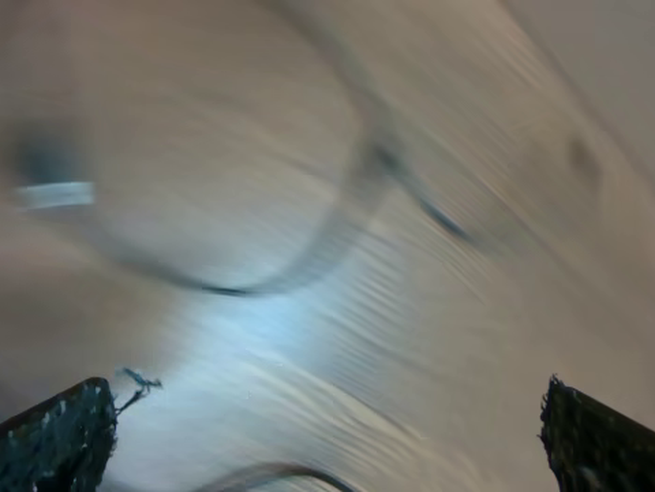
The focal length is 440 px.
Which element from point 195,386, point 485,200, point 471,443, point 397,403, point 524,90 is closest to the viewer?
point 195,386

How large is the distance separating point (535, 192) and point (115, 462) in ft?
1.303

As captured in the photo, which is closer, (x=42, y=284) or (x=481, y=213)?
(x=42, y=284)

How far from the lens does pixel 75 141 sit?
0.832 ft

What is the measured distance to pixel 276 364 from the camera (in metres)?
0.294

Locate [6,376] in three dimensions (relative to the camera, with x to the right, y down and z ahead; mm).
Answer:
(-167, 68, 231)

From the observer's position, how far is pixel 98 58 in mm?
262

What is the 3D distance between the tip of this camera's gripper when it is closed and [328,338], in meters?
0.218

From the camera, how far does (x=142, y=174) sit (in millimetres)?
268

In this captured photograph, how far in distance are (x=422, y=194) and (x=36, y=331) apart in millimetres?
275

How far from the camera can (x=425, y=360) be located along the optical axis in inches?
13.60

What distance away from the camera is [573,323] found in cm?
42.4

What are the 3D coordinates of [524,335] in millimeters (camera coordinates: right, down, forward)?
(177, 80, 394)

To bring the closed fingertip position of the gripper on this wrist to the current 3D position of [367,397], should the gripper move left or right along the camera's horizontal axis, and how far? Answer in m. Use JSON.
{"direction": "right", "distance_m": 0.029}

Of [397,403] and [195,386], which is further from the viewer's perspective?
[397,403]

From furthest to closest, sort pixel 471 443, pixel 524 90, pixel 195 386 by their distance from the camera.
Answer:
pixel 524 90 → pixel 471 443 → pixel 195 386

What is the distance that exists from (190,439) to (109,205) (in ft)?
0.481

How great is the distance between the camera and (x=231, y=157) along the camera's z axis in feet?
0.957

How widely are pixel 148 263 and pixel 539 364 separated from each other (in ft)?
1.128

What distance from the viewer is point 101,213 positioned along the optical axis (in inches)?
10.10

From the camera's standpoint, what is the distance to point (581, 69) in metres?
0.436

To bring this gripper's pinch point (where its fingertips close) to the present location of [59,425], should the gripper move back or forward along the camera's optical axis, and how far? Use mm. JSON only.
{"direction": "back", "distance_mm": 17}

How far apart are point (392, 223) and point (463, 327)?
0.107 meters

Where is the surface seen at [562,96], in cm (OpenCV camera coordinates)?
(24.0, -15.2, 44.6)

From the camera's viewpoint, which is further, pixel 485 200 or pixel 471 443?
pixel 485 200

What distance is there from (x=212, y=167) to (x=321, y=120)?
8.8 cm

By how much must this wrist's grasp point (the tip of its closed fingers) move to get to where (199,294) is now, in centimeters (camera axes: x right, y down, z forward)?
(-8.0, -0.4, 18.1)
